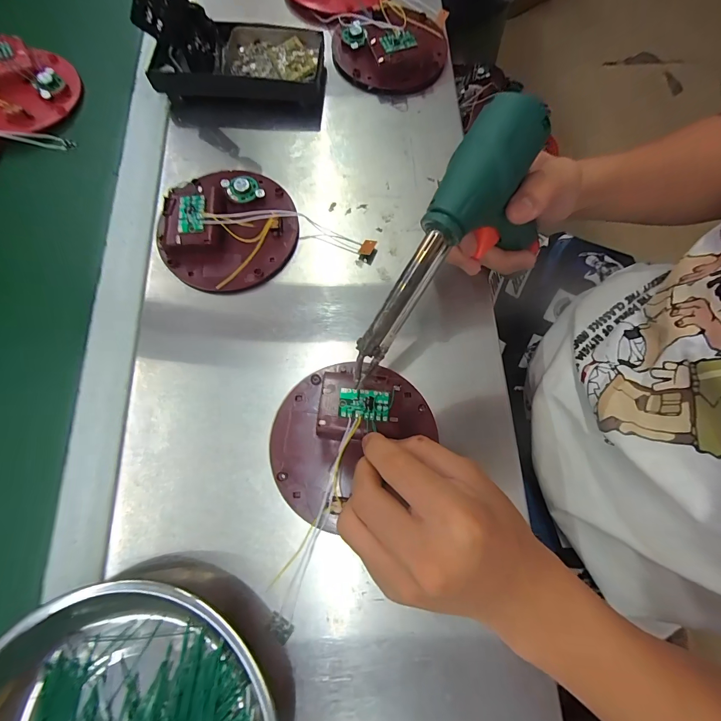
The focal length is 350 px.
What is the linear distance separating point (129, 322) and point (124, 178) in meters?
0.144

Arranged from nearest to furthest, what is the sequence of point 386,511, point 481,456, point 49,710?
1. point 386,511
2. point 49,710
3. point 481,456

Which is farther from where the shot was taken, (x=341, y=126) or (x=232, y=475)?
(x=341, y=126)

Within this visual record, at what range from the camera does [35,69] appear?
0.346 metres

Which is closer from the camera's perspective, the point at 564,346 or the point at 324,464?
the point at 324,464

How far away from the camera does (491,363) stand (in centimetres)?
63.0

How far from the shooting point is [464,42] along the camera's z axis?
815 mm

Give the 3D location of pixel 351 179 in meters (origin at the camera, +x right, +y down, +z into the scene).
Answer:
(-0.009, -0.172, 0.332)

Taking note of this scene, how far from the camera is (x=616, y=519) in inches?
11.77

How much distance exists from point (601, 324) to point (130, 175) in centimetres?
48.7

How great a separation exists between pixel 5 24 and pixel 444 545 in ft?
4.308

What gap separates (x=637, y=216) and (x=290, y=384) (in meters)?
0.371

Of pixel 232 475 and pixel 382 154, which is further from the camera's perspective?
pixel 382 154

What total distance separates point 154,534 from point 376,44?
18.94 inches

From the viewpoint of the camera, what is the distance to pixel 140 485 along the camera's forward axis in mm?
253

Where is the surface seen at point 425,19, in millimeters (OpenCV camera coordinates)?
(72, -375, 384)

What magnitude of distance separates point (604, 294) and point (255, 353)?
36.0 centimetres

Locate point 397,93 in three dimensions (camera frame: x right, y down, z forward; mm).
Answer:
(39, -282, 367)

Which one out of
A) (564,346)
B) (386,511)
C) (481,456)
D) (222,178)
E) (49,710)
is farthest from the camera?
(481,456)

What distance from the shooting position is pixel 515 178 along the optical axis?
0.704 ft

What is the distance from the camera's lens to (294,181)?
1.081 ft

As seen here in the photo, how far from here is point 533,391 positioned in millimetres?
372

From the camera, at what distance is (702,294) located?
27.3 cm
